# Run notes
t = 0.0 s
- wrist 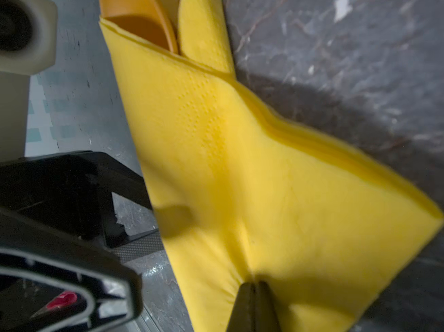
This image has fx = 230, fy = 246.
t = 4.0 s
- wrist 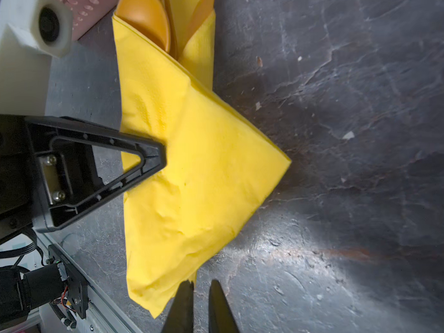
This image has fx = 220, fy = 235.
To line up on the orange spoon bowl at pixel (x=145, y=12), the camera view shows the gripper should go up.
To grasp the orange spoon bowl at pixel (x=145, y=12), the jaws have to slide left.
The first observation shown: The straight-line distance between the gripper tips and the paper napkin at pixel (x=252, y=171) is 5.4 cm.
